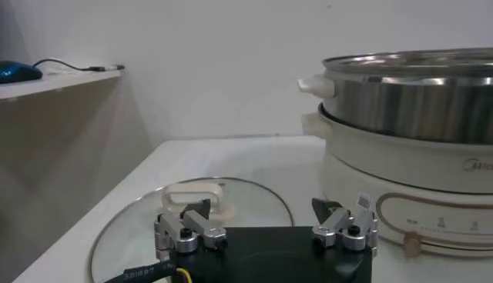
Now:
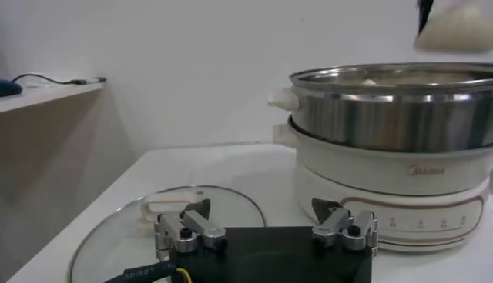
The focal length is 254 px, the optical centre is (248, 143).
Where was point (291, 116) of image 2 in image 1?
[322, 105]
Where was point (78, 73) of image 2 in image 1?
[97, 59]
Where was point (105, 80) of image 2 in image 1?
[123, 67]
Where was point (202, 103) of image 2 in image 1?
[222, 92]
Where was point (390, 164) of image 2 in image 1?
[442, 157]
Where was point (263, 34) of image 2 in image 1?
[287, 20]
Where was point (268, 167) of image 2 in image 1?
[290, 159]
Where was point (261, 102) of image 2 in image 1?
[283, 92]
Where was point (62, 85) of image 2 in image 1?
[80, 72]
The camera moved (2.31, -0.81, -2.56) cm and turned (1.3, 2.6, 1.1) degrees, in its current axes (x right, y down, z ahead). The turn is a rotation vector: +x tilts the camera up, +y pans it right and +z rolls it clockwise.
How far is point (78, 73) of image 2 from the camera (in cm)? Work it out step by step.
Match in image 1: (97, 59)
Lens distortion: small
With the camera's turn undone = (97, 59) rotated by (-1.3, -2.6, -1.1) degrees = (81, 66)
Disparity in y = 66 - 73 = -7 px, too small to triangulate
Estimated depth: about 69.7 cm
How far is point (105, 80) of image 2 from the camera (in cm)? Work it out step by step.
Match in image 1: (123, 67)
Lens distortion: small
With the camera's turn undone = (123, 67) rotated by (-1.3, -2.6, -1.1) degrees = (108, 74)
Disparity in y = 74 - 80 = -6 px, too small to triangulate
Estimated depth: about 69.8 cm
